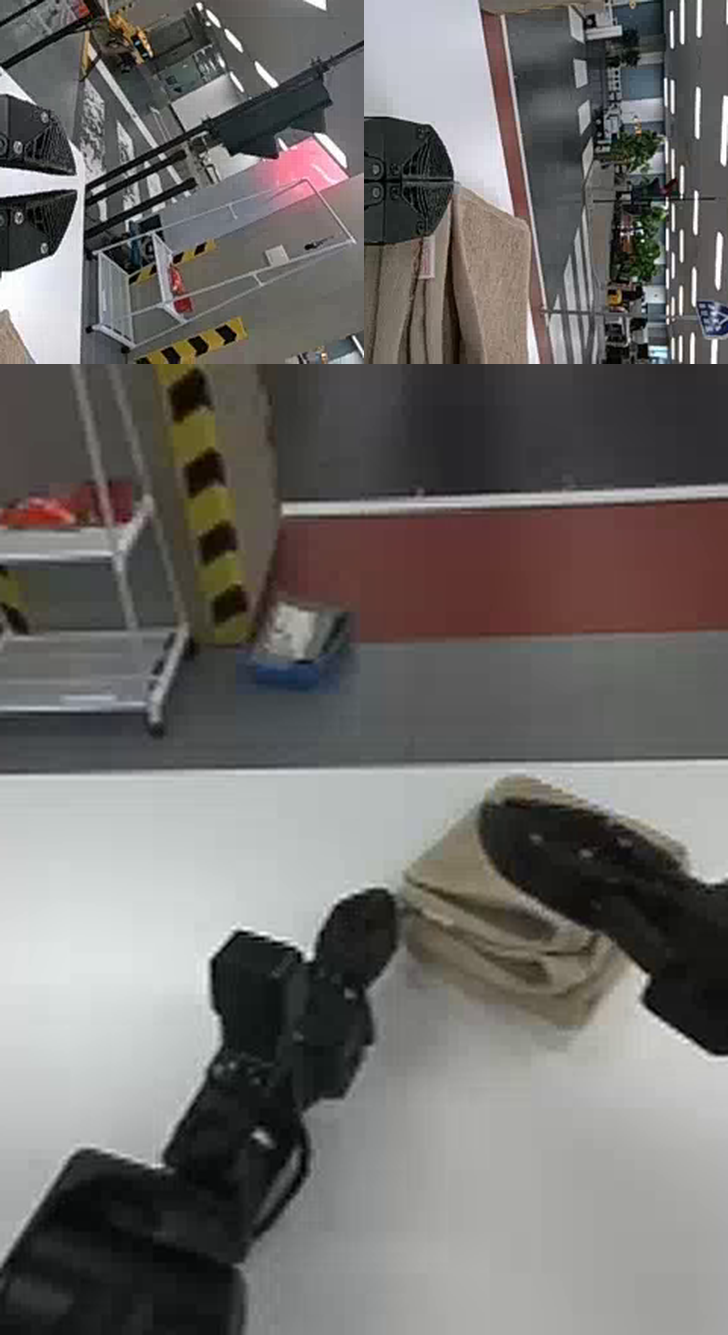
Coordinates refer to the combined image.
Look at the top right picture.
I need to know which is nearer the camera, point <631, 264> or point <704, 283>.
(1) point <704, 283>
(2) point <631, 264>
Answer: 1
Compared with the small label @ <428, 256>, is point <583, 246> closer to the camera?
(1) Yes
(2) No
Answer: 2
How far back from the lens is point <467, 39>?
(1) 0.12 metres
(2) 0.34 metres
(3) 0.25 metres
(4) 0.17 metres
Answer: 2
From the camera, how far is point <583, 169>?
(1) 14.55 metres
(2) 21.49 metres
(3) 9.84 metres
(4) 6.66 metres
Answer: 4
Give me the depth of point <725, 255>.
(1) 3.53 metres
(2) 6.05 metres
Answer: 2
How far apart are the small label @ <428, 256> and point <725, 255> in real space, point to point?
(1) 11.46 metres
(2) 31.39 metres
(3) 6.93 metres
(4) 18.97 metres
Answer: 3
How far would I have to move to get from point <704, 283> to point <631, 264> in a straight line?
(1) 1.66 metres
(2) 2.72 metres
(3) 4.45 metres
Answer: 2
how far away is point <725, 191> from point <583, 246>
(1) 1.31 metres
(2) 0.60 metres
(3) 2.83 metres
Answer: 3
